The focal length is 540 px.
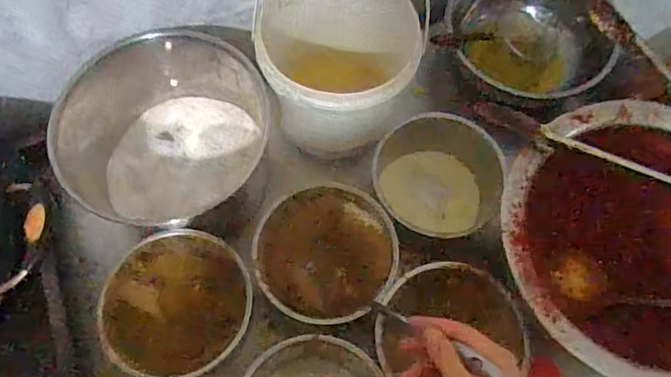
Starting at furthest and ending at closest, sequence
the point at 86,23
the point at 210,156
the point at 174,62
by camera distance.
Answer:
the point at 210,156 > the point at 174,62 > the point at 86,23

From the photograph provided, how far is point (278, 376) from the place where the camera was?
0.601 meters

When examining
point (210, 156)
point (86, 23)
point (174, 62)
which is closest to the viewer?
point (86, 23)

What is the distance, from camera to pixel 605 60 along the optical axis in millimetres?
633

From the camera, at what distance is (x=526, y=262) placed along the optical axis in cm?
51.5

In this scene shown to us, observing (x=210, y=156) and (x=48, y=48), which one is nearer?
(x=48, y=48)

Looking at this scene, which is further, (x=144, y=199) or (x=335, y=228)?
(x=144, y=199)

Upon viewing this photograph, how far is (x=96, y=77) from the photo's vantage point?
0.622 metres

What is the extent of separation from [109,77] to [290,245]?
0.959ft

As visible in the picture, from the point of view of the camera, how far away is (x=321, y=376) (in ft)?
1.995

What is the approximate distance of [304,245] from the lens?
24.47 inches

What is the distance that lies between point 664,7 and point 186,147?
62.2 centimetres

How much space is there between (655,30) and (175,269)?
2.113 feet

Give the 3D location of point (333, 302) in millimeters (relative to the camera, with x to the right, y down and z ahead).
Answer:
(-2, 131, 622)

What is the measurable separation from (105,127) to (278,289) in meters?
0.287

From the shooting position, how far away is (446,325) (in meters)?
0.440

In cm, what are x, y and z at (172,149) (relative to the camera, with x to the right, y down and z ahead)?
(-21.5, -5.1, 71.5)

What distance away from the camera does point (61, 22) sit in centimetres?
57.4

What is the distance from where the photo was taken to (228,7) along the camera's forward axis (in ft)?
2.123

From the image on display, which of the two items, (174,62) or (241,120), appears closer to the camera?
(174,62)

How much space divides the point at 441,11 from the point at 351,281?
390 mm

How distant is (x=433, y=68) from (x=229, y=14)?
0.947ft

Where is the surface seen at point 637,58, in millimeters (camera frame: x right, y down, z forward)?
(341, -147, 610)
